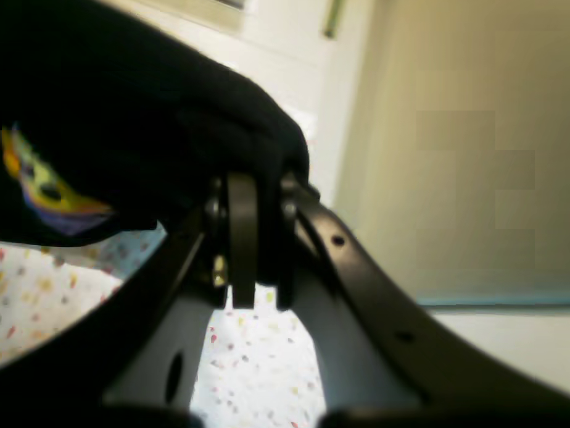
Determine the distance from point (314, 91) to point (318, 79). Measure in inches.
1.1
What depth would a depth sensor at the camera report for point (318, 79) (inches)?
25.4
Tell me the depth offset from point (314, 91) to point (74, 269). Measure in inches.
-8.7
